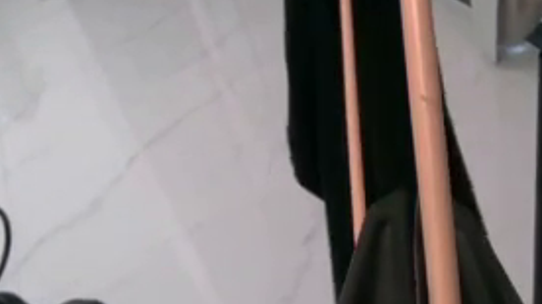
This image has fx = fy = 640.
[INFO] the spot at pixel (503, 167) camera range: 1.66 meters
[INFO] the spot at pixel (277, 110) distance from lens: 2.11 meters
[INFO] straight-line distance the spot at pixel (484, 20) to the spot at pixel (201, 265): 1.17 meters
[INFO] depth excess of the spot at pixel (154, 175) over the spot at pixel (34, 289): 0.27 meters
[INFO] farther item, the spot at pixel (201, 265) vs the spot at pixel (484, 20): the spot at pixel (484, 20)
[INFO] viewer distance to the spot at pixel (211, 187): 1.91 meters
